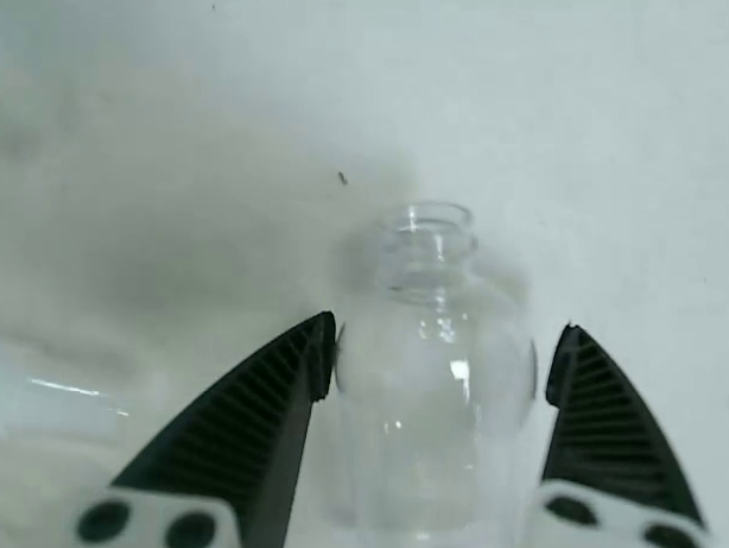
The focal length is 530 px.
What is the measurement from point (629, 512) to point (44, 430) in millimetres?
142

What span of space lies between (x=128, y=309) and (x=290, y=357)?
45 millimetres

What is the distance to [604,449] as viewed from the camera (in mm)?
88

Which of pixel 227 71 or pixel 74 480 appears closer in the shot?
pixel 227 71

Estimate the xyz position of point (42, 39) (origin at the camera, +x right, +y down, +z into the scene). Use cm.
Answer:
(-6.7, -4.8, 11.2)

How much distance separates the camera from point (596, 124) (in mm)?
119

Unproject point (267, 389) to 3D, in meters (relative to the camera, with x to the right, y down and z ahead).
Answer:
(-0.019, 0.023, 0.108)

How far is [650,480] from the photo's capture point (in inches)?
3.18

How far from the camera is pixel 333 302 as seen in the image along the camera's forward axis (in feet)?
0.438

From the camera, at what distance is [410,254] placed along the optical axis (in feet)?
0.424

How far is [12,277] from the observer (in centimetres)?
13.0

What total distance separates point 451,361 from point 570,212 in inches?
1.84

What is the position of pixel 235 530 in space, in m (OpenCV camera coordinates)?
(-0.018, 0.036, 0.075)

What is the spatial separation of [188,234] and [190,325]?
24 millimetres

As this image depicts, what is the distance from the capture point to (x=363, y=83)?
116 millimetres

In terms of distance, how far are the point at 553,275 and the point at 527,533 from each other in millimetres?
73

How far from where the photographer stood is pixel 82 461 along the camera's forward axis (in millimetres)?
149

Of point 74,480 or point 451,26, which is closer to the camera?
point 451,26

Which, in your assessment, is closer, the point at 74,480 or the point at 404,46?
the point at 404,46

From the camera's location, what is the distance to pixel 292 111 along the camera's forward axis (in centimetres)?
11.7

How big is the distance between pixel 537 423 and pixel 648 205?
6.4 centimetres
